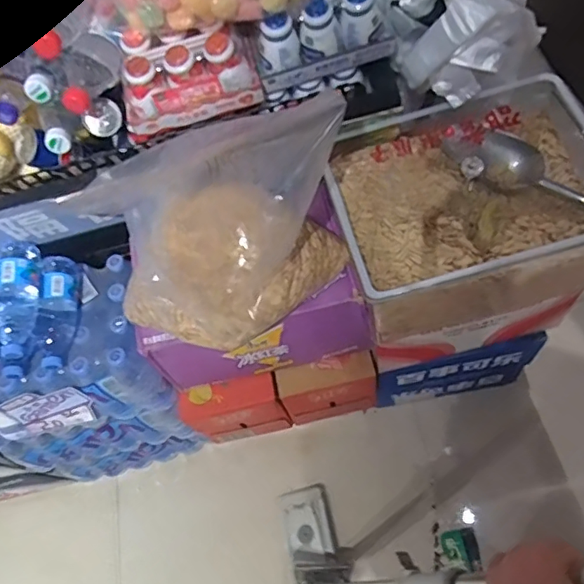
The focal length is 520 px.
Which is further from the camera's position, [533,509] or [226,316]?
[533,509]

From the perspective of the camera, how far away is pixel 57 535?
132.3 cm

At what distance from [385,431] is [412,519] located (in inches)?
8.12

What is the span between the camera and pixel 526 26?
737mm

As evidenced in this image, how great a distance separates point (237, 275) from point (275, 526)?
31.55 inches

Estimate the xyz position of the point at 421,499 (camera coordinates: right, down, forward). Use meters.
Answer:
(0.306, 0.489, 1.237)

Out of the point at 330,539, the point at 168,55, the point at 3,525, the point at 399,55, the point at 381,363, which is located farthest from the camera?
the point at 3,525

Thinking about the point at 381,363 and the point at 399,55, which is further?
the point at 381,363

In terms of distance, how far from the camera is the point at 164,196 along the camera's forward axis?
838 mm

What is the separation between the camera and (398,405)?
1.313 m

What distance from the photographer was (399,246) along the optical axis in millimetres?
770

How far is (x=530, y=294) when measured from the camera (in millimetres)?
828

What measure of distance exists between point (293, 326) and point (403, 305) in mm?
213

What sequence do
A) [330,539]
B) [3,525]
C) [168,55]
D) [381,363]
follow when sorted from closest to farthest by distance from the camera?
[168,55], [381,363], [330,539], [3,525]

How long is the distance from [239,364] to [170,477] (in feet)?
1.913

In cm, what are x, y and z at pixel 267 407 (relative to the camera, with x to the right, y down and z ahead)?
(-4.8, 23.0, 104.5)

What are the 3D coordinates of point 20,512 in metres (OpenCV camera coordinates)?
(-0.701, 0.569, 1.351)

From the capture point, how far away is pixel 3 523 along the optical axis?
52.88 inches

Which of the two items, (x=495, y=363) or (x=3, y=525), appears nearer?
(x=495, y=363)

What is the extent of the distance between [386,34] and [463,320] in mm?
479

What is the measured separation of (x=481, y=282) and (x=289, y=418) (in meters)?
0.572

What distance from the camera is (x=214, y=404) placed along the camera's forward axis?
102.4 centimetres

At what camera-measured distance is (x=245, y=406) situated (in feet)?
3.349
